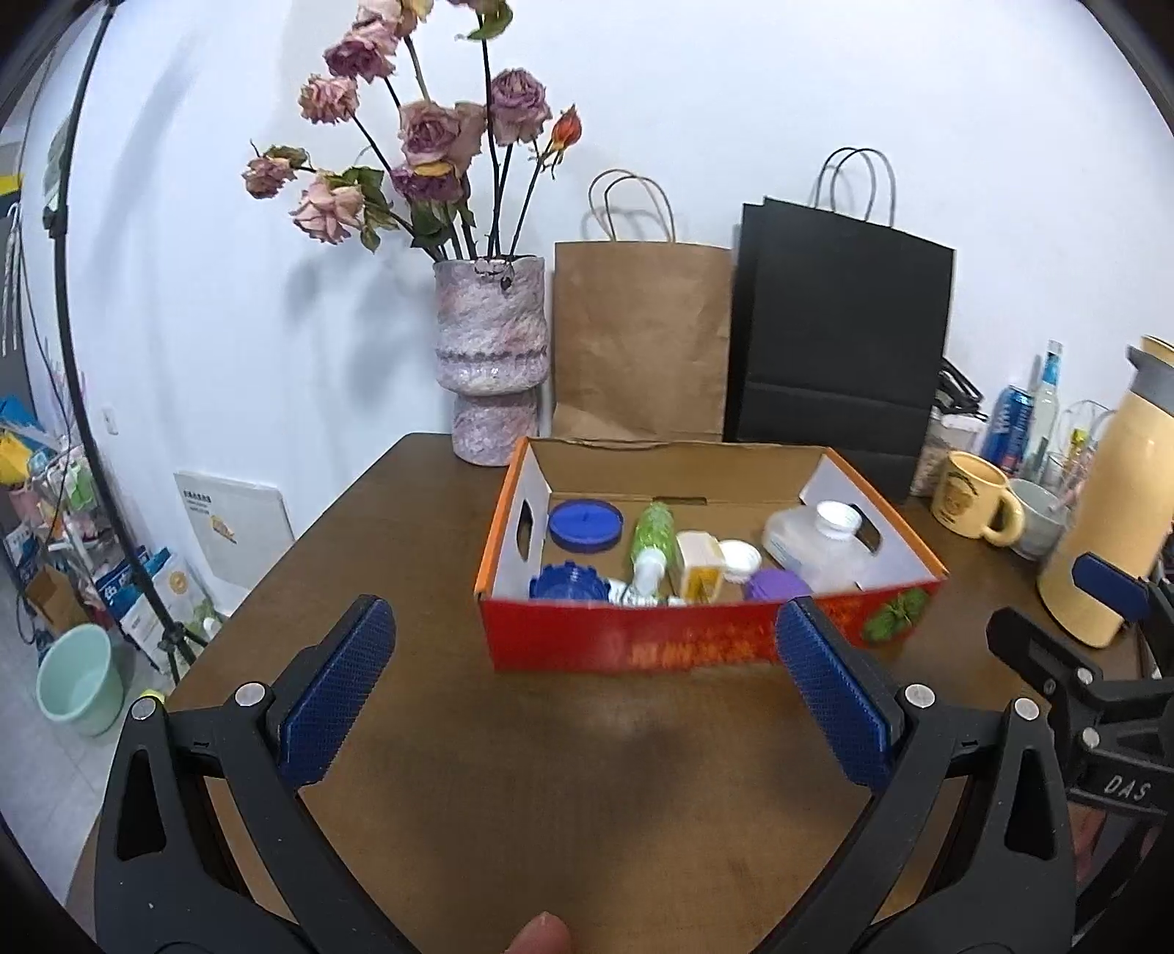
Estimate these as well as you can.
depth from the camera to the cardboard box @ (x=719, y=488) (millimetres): 458
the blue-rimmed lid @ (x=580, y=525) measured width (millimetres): 65
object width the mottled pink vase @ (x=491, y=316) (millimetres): 123
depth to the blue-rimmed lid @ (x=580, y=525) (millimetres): 395
